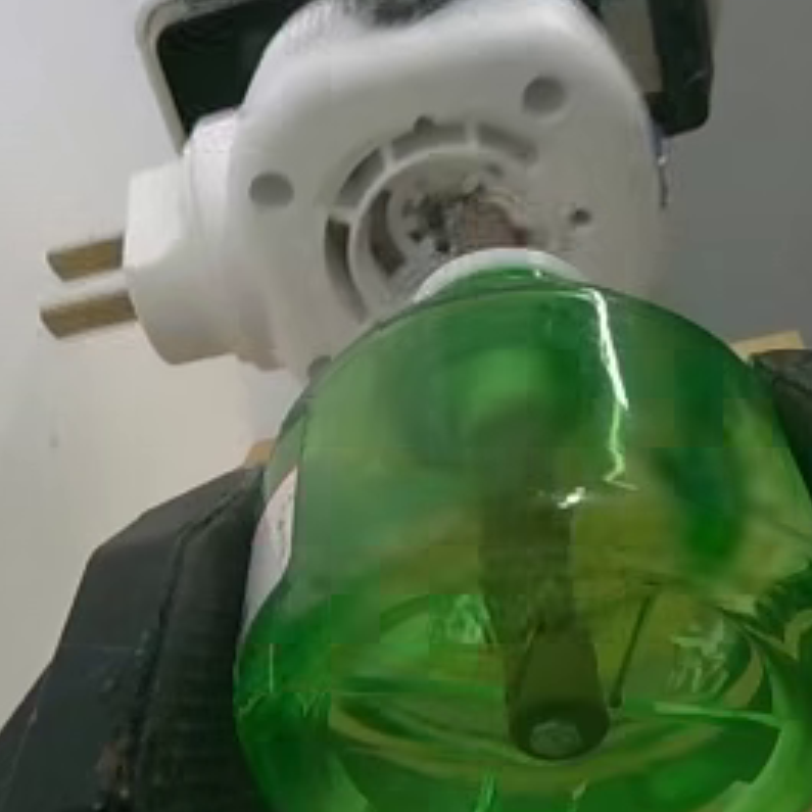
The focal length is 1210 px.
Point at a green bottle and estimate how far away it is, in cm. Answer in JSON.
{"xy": [556, 645], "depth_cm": 8.0}
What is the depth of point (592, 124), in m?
0.148
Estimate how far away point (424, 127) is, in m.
0.147
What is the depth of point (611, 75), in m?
0.145
